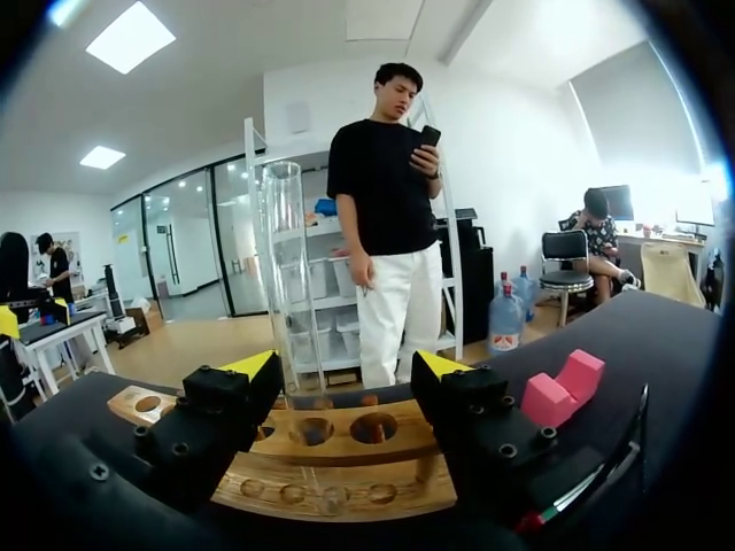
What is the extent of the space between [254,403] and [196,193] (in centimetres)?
397.4

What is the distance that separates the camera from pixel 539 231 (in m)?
1.81

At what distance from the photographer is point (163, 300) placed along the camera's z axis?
3308 millimetres

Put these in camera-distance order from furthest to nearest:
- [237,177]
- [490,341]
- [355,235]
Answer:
[237,177], [490,341], [355,235]

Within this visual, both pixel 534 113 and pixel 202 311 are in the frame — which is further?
pixel 202 311

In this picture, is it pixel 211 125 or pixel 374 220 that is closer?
pixel 374 220

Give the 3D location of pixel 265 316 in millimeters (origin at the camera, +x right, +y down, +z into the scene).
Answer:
(-1164, 658, 3079)

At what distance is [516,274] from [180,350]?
3.52 meters

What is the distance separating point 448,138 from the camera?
171.5 centimetres

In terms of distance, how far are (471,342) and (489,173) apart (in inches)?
55.65

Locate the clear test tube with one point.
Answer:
[283,288]

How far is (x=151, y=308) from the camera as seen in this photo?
9.281 ft

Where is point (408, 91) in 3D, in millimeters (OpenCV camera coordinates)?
(227, -720, 782)

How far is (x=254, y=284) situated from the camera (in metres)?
3.26

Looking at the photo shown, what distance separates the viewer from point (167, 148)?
239.3cm

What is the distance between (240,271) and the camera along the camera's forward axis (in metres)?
3.23

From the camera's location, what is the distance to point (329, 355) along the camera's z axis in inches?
57.38

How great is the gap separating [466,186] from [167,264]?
4.45 m
